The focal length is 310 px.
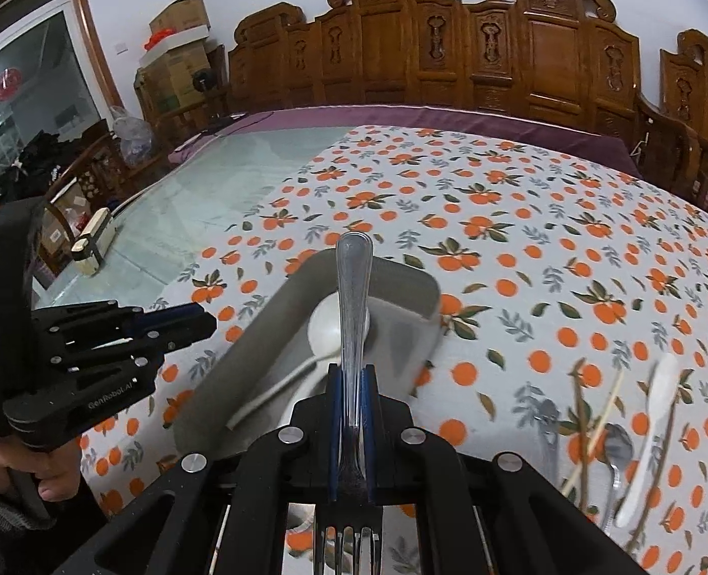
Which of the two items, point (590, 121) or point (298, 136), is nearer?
point (298, 136)

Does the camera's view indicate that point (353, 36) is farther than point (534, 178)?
Yes

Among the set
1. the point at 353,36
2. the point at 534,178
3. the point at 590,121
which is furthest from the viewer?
the point at 353,36

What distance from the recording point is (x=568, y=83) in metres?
0.729

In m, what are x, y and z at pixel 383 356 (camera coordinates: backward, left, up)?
(-0.248, -0.024, -0.056)

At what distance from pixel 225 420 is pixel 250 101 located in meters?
1.877

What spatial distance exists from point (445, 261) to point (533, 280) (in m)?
0.095

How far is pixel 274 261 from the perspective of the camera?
0.362m

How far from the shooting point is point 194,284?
0.365m

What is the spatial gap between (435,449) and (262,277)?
1.009 feet

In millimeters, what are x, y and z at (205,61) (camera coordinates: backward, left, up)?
(-1417, 928, 1447)

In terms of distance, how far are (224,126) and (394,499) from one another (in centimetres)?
180.0

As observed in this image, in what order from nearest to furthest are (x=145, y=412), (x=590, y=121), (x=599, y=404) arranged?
(x=599, y=404)
(x=145, y=412)
(x=590, y=121)

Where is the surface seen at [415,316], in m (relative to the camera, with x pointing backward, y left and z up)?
(-0.268, -0.054, -0.025)

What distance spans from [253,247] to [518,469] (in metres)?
0.388

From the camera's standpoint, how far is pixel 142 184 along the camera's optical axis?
137.9cm

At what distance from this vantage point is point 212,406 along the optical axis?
20.8cm

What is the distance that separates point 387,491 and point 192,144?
5.631 feet

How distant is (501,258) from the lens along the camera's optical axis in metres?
0.302

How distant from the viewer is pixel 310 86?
1.312 meters

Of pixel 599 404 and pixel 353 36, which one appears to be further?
pixel 353 36

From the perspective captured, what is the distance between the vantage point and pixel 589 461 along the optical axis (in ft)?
0.497

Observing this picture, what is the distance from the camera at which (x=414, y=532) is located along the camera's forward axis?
153mm
